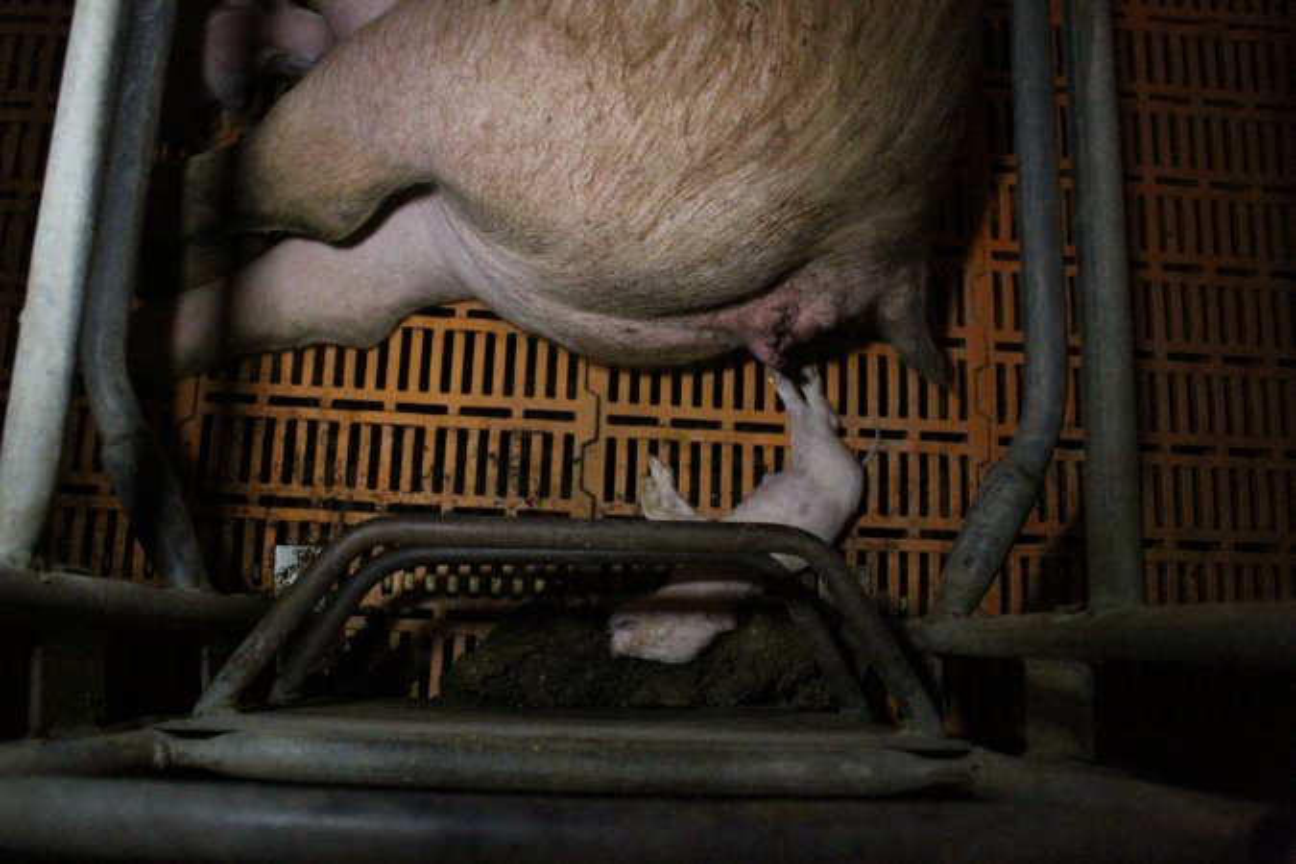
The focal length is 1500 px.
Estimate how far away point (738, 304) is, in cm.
127.1
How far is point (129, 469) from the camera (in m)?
1.175
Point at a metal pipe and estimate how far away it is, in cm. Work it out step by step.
Pixel: (571, 761)
Edge pixels: (168, 755), (968, 772)
Size in the image = √((968 − 168)² + (772 − 755)²) = 800 px
True size ≈ 50.0 cm
Distance from the camera = focal length × true size / size in the image = 1500 × 50.0 / 800 = 93.8 cm
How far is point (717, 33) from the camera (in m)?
1.118
